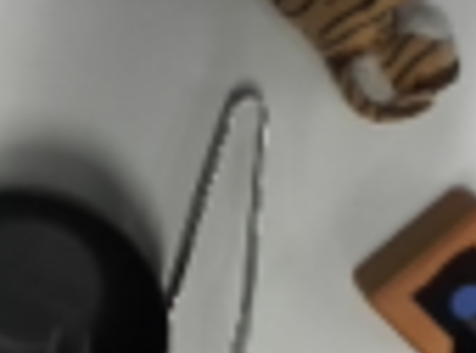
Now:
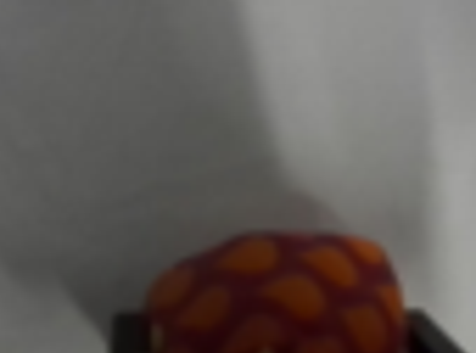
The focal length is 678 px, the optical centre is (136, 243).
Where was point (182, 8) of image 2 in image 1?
out of view
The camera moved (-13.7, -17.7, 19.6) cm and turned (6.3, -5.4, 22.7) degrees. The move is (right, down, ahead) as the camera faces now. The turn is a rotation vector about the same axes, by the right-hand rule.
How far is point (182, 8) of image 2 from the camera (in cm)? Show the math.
Same point in image 1: out of view, so can't triangulate
Depth: about 16.1 cm
